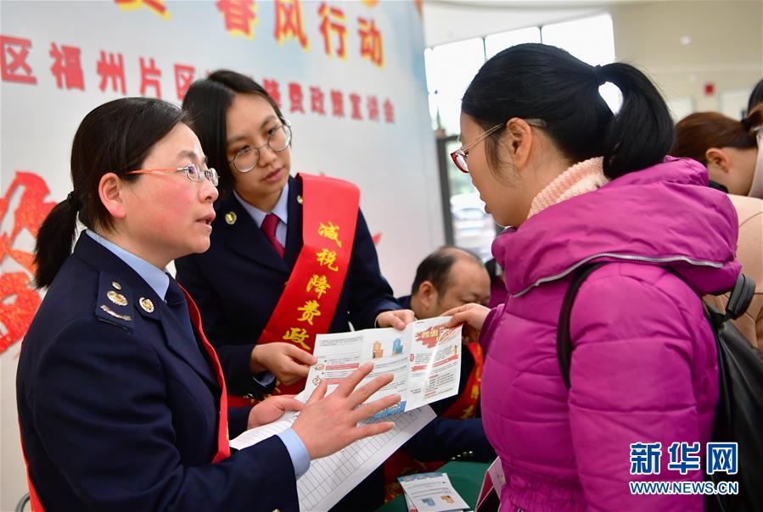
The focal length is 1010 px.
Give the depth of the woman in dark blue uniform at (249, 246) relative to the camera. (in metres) 1.82
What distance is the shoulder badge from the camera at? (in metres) 1.32
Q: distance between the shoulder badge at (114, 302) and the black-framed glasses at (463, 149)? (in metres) 0.50
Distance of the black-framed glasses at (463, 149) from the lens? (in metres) 1.37
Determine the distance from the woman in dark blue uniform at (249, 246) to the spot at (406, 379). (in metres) 0.42
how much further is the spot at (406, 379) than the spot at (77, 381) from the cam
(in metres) 0.33
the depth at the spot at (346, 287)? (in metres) 1.93
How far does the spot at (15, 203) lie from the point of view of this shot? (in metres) 2.03
